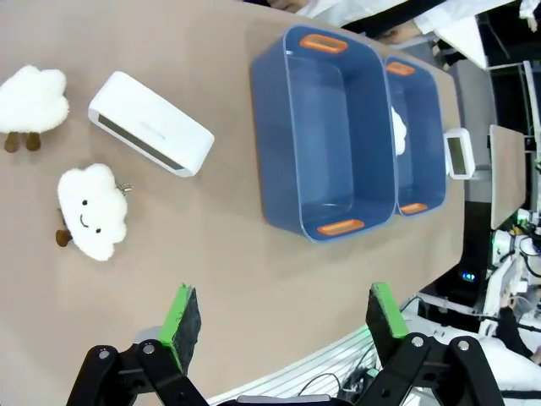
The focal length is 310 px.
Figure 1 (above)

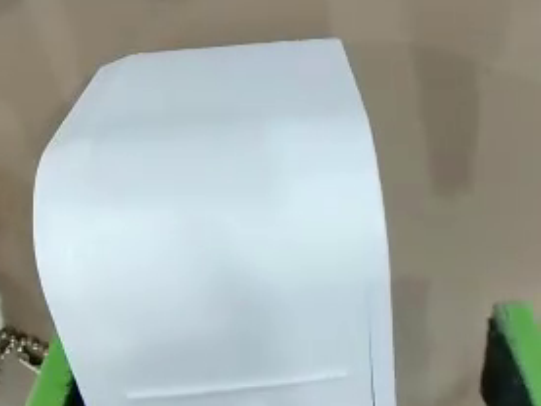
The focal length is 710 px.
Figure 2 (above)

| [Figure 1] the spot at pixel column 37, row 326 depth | 26.4 centimetres |
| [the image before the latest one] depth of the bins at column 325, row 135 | 48.1 centimetres |
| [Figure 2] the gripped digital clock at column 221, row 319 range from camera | 9.4 centimetres |
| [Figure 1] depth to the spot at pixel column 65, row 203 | 26.2 centimetres |
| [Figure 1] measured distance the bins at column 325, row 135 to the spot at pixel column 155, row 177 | 27.5 centimetres |
